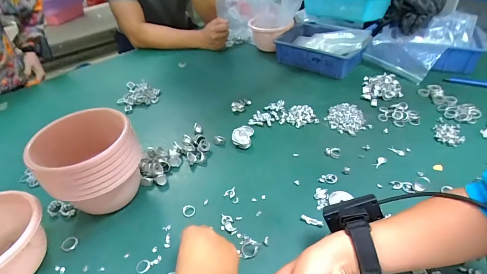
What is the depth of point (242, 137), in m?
0.608
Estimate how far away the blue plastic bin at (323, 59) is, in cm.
86.3
